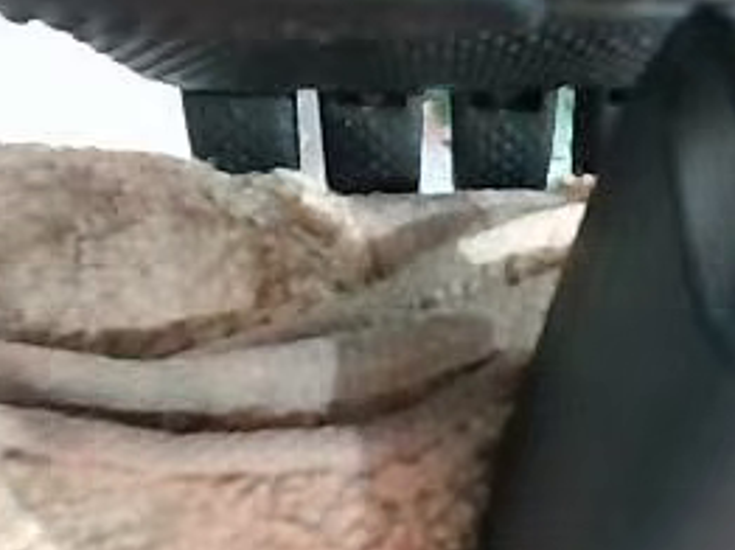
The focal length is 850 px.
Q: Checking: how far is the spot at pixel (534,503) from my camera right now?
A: roughly 6.7 cm
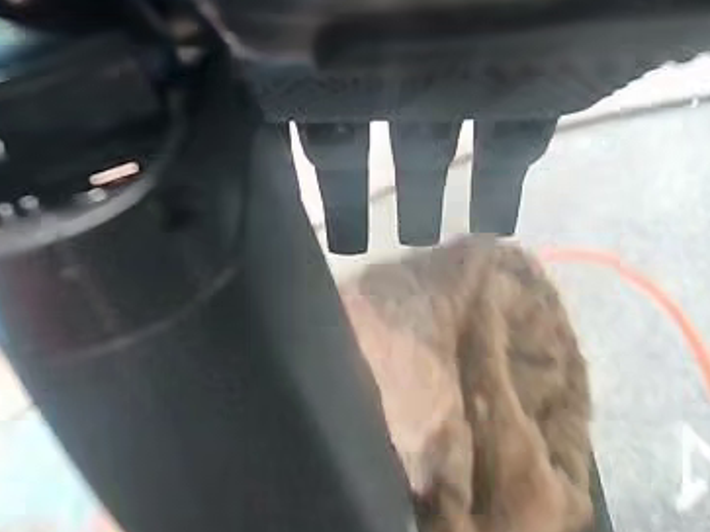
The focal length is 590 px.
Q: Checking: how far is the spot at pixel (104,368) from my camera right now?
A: roughly 6.1 cm
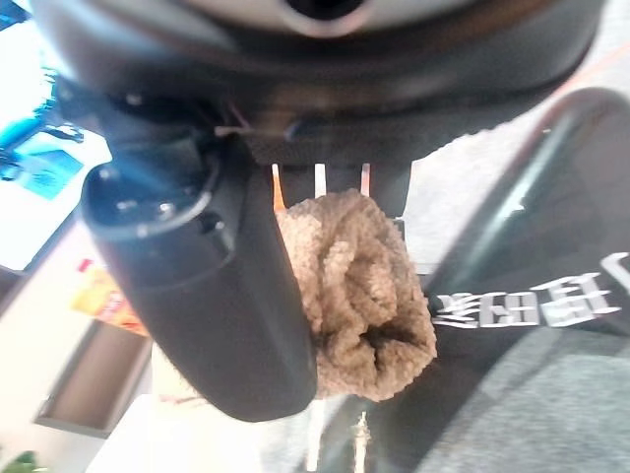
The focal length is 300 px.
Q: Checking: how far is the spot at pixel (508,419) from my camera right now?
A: roughly 15.0 cm
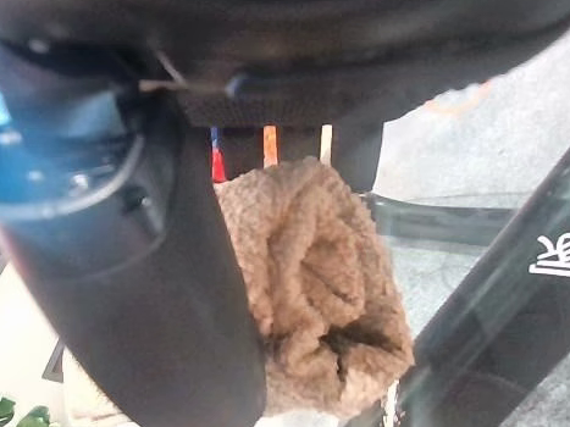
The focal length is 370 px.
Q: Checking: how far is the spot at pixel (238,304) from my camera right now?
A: roughly 7.9 cm
